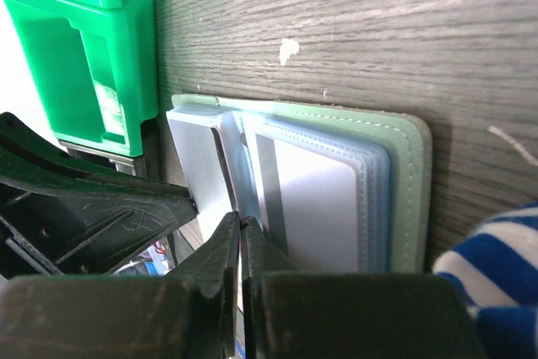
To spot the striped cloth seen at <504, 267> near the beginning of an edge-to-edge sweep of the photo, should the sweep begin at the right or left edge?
right
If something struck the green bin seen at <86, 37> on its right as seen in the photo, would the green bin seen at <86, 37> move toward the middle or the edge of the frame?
the edge
